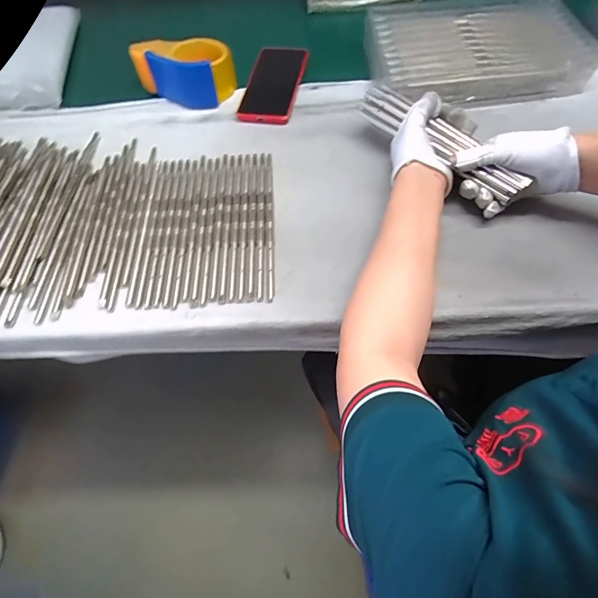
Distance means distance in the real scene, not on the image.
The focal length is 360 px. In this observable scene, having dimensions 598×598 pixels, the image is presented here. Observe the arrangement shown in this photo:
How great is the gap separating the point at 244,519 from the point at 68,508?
47.9cm

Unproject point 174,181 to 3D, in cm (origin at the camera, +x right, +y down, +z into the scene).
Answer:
(-15.9, -15.0, 46.4)

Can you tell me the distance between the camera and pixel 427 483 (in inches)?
7.58

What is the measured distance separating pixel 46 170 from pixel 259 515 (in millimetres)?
937

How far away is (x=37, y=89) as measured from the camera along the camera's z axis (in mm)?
510

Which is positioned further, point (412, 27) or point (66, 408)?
point (66, 408)

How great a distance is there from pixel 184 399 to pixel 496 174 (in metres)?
0.996

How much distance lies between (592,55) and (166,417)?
1.182 meters

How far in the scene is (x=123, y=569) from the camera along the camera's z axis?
93.2 centimetres

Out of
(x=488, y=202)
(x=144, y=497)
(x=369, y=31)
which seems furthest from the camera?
(x=144, y=497)

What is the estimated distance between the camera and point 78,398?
1.065 metres

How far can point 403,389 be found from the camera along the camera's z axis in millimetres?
264

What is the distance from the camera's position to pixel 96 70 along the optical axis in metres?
0.614

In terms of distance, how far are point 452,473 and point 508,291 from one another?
0.239 meters

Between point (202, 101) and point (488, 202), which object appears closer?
point (488, 202)

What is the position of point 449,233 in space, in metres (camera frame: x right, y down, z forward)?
(0.167, -0.072, 0.402)

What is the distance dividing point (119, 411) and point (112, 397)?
47mm

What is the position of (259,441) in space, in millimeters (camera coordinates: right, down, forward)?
(-116, 416, 1054)

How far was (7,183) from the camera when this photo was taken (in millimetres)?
440

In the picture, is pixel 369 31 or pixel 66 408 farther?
pixel 66 408

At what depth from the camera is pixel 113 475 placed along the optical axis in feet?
3.369

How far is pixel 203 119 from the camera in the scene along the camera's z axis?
1.689ft

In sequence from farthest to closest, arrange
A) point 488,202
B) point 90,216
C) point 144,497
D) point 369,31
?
point 144,497, point 369,31, point 90,216, point 488,202
